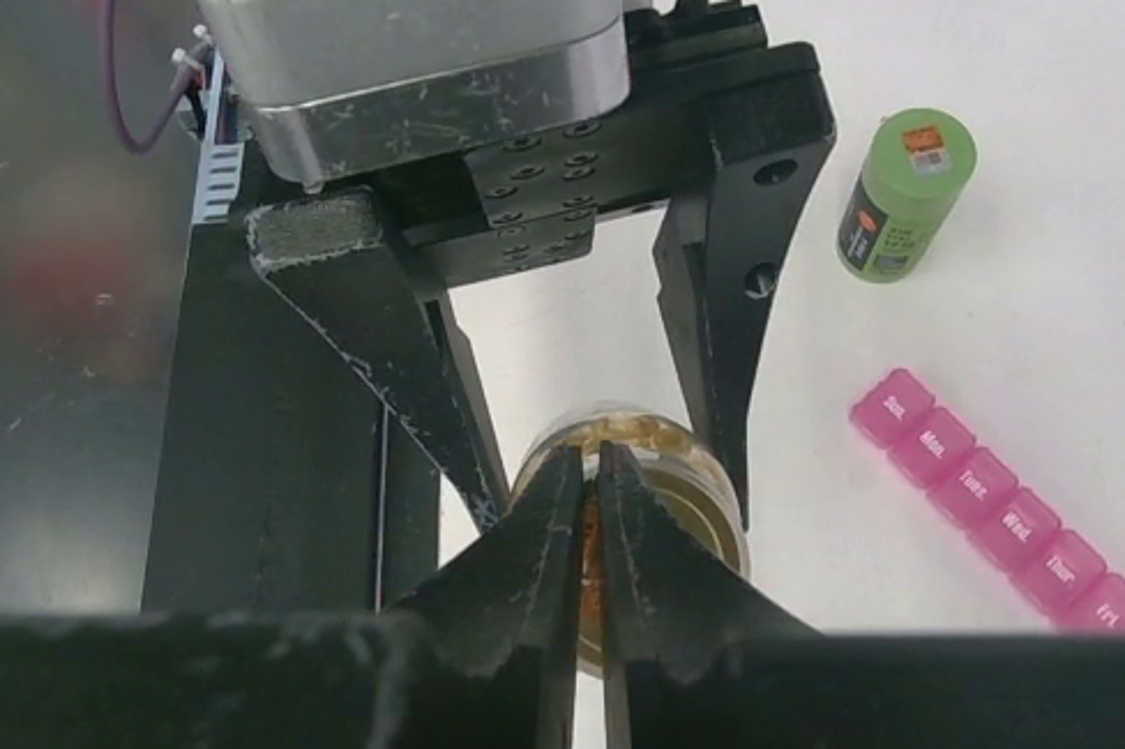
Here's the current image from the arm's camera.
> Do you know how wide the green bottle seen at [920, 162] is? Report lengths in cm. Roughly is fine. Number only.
5
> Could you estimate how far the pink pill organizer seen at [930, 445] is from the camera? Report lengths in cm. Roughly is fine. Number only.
47
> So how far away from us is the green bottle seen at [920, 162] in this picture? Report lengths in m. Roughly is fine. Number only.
0.42
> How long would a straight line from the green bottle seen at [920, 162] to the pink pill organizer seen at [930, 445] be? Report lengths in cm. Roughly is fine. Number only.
15
